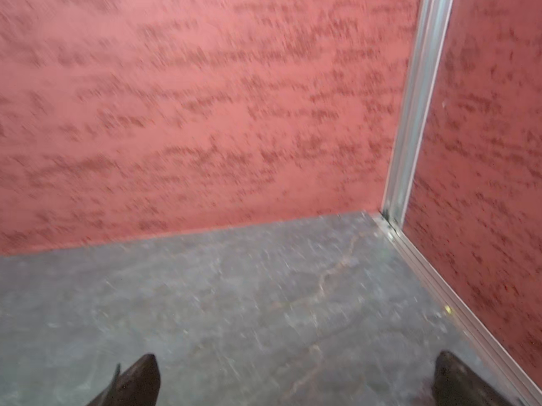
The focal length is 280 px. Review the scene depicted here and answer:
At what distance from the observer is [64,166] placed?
45.0 cm

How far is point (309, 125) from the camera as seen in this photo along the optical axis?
0.47 meters

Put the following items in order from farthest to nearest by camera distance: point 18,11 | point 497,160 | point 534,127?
1. point 18,11
2. point 497,160
3. point 534,127

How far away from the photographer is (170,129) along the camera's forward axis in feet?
1.46

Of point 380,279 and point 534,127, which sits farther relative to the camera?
point 380,279

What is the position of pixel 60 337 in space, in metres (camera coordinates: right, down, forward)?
(-0.246, 0.150, 0.345)

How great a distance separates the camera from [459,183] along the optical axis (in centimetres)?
40.2

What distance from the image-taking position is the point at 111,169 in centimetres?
46.2

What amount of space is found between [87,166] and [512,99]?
58.3 cm

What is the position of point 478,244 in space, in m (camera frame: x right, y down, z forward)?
(0.295, 0.055, 0.374)

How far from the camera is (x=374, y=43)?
1.413ft

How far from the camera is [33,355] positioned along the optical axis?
0.33 metres

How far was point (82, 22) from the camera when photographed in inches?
14.60

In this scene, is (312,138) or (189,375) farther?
(312,138)

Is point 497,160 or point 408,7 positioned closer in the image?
point 497,160

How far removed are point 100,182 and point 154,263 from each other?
5.92 inches

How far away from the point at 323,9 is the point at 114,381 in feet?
1.49

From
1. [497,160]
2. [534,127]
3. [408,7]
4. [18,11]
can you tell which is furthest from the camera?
[408,7]

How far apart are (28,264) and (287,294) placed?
40.4cm

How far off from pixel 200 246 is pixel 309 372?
263mm

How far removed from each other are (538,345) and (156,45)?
589 millimetres

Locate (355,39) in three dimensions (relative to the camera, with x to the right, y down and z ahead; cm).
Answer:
(12.9, -23.2, 42.3)

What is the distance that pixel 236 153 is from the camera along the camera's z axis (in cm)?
47.6
